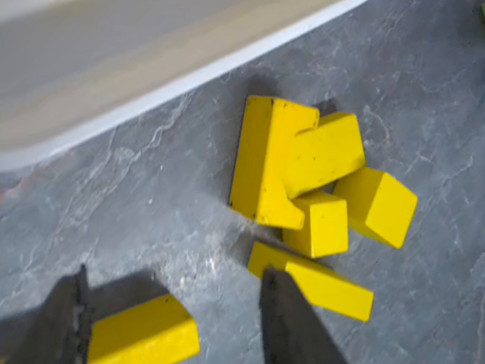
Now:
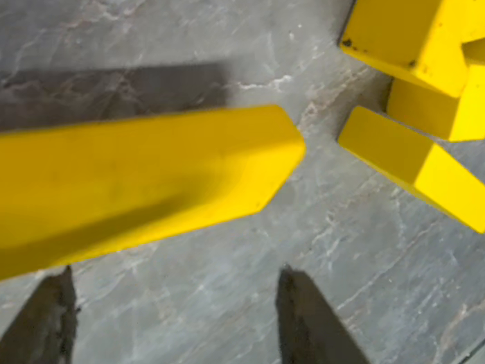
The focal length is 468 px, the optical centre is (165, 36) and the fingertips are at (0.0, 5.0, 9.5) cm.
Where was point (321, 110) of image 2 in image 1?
[228, 249]
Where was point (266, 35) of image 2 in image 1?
[174, 211]
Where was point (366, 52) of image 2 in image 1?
[238, 210]
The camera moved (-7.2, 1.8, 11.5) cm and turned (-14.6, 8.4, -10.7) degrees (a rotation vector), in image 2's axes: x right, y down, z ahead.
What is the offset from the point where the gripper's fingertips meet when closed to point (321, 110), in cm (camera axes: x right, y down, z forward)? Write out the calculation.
In image 1: (228, 249)
Lens distortion: small
With the camera's turn undone = (228, 249) rotated by (14.6, -8.4, 10.7) degrees = (130, 118)
Shift in x = 130 - 321 = -191 px
Pixels from centre = 130 - 165 = -35 px
Depth = (focal length * move right - pixels from centre * move ahead) / shift = (468 * (-7.2) - (-35) * 11.5) / (-191) = (-3369.6 - (-402.5)) / (-191) = -2967.1 / (-191) = 15.5 cm
Right of the camera ~ 5.1 cm
Down from the camera ~ 2.3 cm
Offset = (right, down, depth) - fingertips = (5.1, 2.3, 15.5) - (0.0, 5.0, 9.5) = (5.1, -2.7, 6.0) cm
Between the fingers? no
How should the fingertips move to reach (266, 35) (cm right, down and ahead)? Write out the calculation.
In image 1: (174, 211)
Lens distortion: small
With the camera's turn undone = (174, 211) rotated by (14.6, -8.4, 10.7) degrees = (86, 79)
Shift in x = 86 - 266 = -180 px
Pixels from centre = 86 - 165 = -79 px
Depth = (focal length * move right - pixels from centre * move ahead) / shift = (468 * (-7.2) - (-79) * 11.5) / (-180) = (-3369.6 - (-908.5)) / (-180) = -2461.1 / (-180) = 13.7 cm
Right of the camera = (x - centre x) * depth / focal length = (266 - 165) * 13.7 / 468 = 3.0 cm
Down from the camera = (y - centre y) * depth / focal length = (35 - 36) * 13.7 / 468 = 0.0 cm
Offset = (right, down, depth) - fingertips = (3.0, 0.0, 13.7) - (0.0, 5.0, 9.5) = (3.0, -5.0, 4.2) cm
Between the fingers? no
